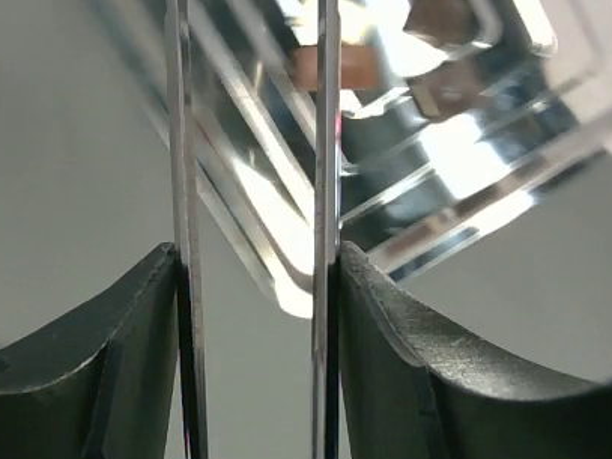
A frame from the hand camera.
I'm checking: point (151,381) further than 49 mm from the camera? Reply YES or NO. YES.
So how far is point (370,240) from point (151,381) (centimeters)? About 23.0 cm.
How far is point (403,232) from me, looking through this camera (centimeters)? About 33.0 cm.
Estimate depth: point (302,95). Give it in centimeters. About 30.3 cm.
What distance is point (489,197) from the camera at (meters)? About 0.329 m.
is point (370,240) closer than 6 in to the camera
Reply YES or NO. NO.
